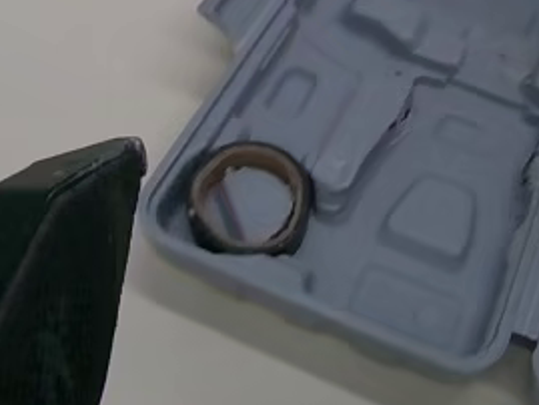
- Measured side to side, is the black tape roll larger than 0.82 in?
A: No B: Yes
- B
